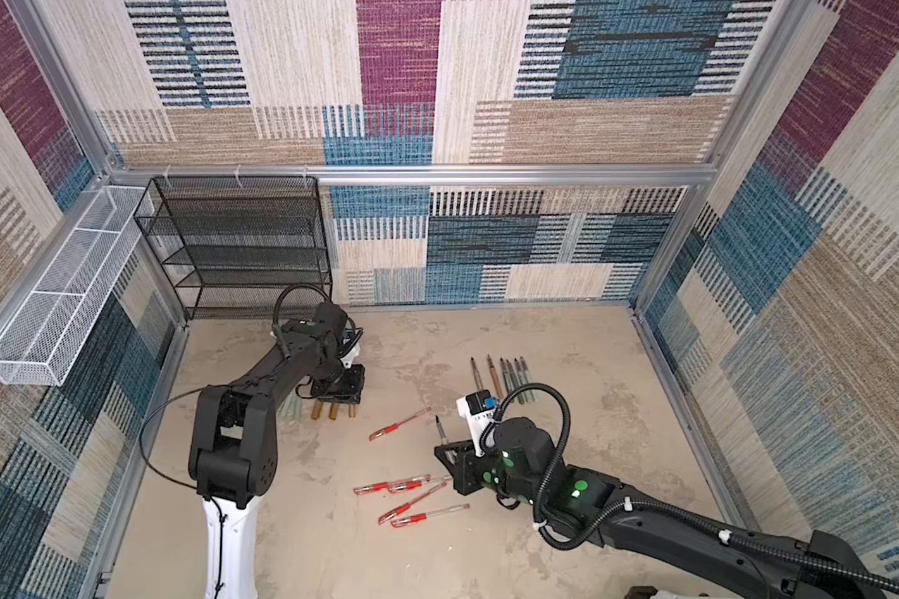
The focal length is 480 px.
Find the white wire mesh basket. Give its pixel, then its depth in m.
(37, 343), 0.713 m
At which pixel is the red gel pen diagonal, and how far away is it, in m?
(402, 508), 0.897 m
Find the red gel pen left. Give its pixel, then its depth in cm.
(389, 487), 92.1 cm
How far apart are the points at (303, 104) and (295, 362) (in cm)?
49.3
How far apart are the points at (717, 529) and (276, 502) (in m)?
0.704
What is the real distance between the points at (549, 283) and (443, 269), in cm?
27.7
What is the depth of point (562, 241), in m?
1.126
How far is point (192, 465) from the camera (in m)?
0.586
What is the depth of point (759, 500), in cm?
88.2
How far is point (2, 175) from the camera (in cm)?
70.7
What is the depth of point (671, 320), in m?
1.140
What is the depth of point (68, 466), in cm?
83.6
